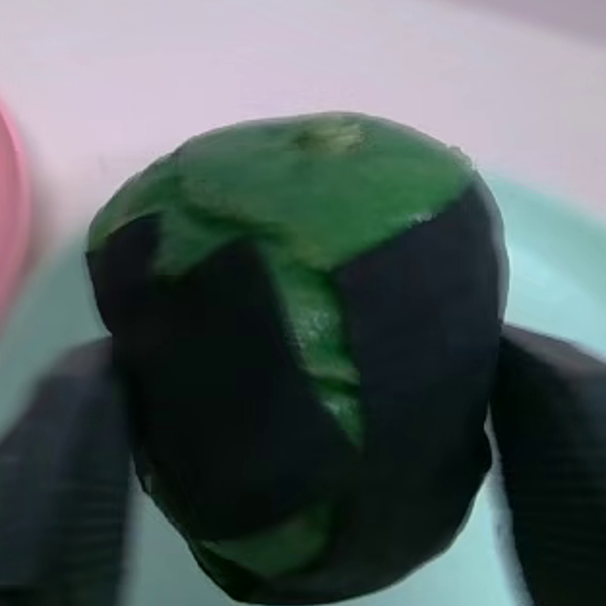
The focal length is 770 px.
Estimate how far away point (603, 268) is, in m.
0.227
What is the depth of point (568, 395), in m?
0.074
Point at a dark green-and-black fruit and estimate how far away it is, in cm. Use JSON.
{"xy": [299, 275], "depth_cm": 7.3}
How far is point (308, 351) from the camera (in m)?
0.073
